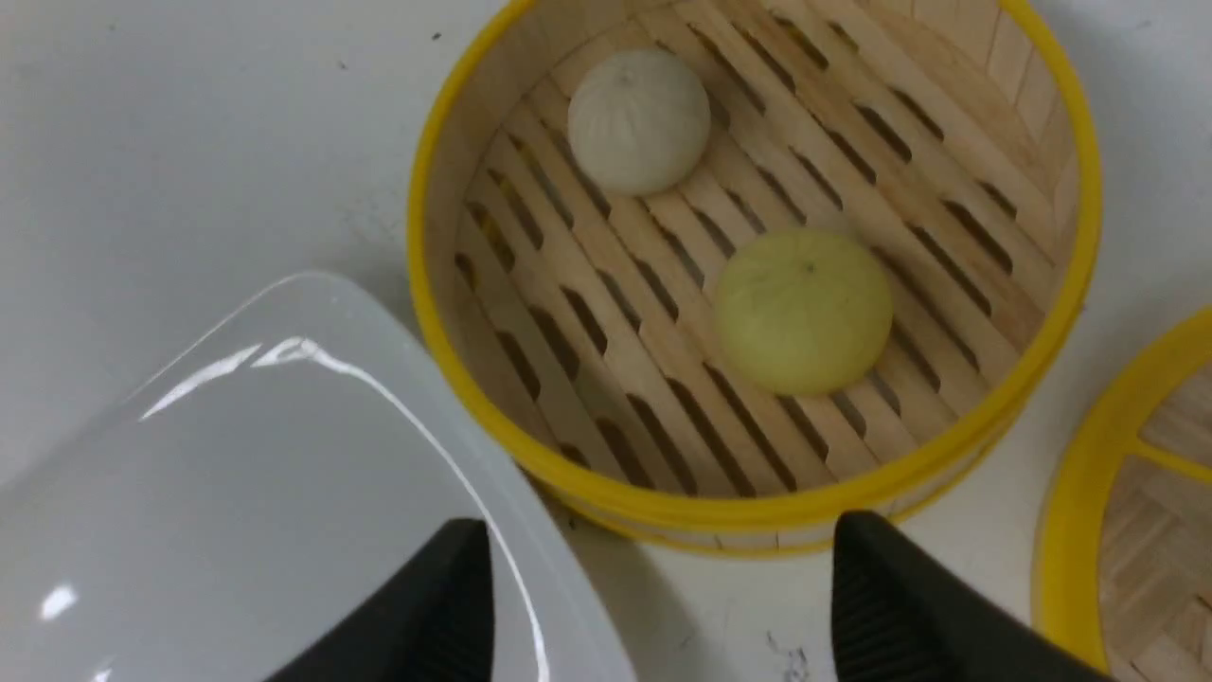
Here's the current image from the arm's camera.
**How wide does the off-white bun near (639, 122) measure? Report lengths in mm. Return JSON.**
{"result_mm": 52}

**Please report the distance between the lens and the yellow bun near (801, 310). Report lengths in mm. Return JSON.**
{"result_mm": 263}

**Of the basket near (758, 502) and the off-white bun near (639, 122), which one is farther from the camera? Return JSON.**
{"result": "off-white bun"}

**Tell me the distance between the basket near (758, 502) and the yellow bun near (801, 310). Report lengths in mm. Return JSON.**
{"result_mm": 63}

